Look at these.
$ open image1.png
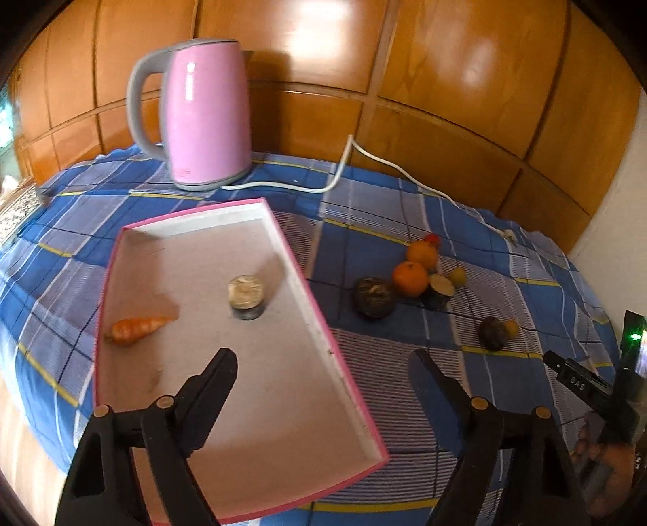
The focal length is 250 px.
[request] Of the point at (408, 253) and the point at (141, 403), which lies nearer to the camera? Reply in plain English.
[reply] It's the point at (141, 403).
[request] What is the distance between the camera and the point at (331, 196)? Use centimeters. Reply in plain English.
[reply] I'd estimate 36.7 centimetres.
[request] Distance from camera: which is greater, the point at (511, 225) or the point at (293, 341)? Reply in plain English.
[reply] My answer is the point at (511, 225).
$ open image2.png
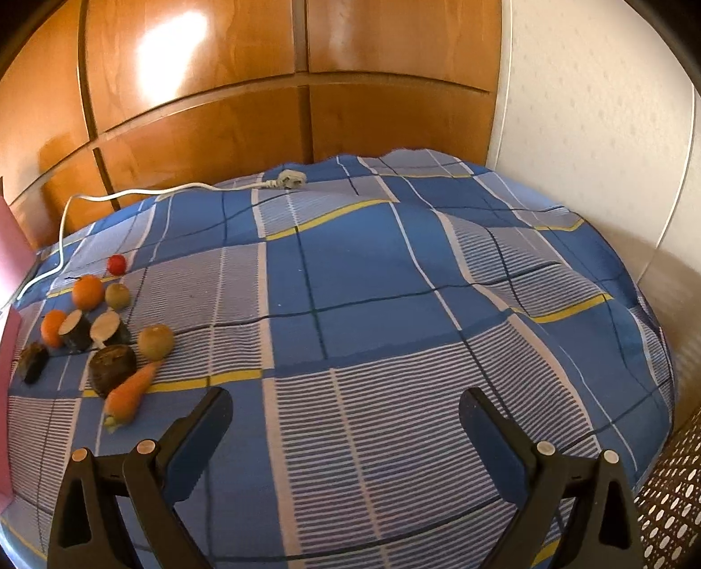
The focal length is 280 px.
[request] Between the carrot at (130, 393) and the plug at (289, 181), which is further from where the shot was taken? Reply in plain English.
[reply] The plug is further away.
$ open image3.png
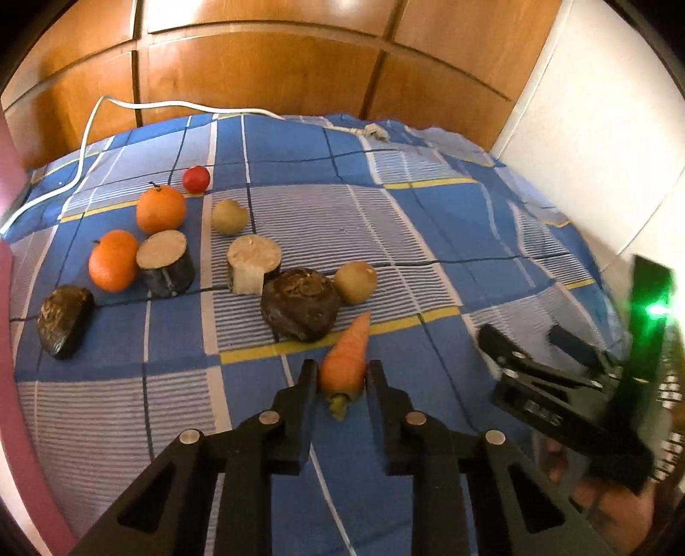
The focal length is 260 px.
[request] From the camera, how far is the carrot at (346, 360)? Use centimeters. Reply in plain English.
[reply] Somewhere near 11.3 centimetres.
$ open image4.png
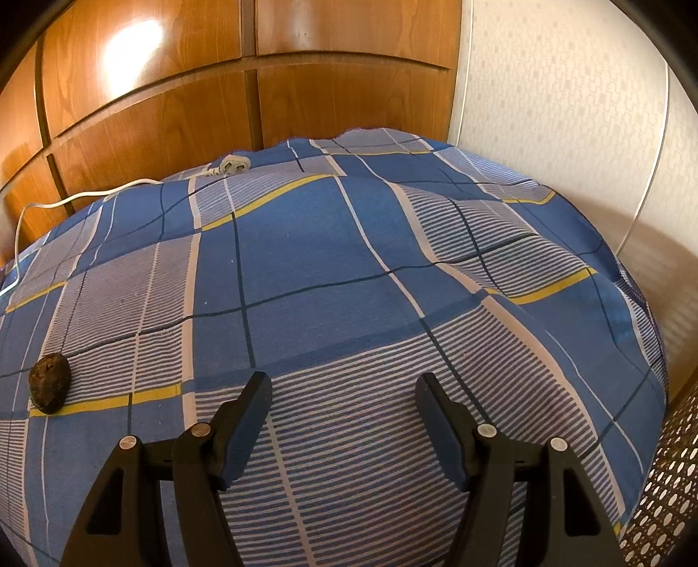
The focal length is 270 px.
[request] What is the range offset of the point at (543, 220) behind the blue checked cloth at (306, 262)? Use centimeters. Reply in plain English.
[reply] Depth difference is 7.0 centimetres.
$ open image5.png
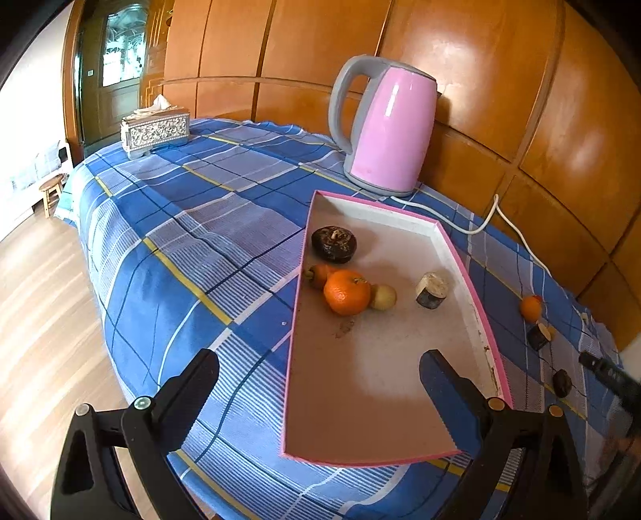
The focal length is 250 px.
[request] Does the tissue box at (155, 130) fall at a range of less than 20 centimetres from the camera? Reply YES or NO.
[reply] NO
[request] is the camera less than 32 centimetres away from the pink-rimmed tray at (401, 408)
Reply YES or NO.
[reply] YES
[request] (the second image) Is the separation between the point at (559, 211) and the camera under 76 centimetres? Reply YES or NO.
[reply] YES
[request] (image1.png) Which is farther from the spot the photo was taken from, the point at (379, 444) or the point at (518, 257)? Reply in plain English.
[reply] Probably the point at (518, 257).
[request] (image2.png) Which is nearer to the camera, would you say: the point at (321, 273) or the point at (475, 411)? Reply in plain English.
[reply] The point at (475, 411) is the nearer one.
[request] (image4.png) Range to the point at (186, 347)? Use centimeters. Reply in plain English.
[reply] The camera is 12.9 centimetres from the point at (186, 347).
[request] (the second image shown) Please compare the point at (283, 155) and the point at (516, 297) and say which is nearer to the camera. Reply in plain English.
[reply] Should be the point at (516, 297).
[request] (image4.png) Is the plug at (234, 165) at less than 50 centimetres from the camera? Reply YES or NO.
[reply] YES
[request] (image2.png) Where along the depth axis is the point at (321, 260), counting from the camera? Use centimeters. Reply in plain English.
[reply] 23.6 centimetres.
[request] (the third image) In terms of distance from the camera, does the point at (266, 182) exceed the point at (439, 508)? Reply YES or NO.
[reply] YES
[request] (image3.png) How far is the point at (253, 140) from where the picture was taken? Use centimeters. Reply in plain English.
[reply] Roughly 24.6 centimetres.
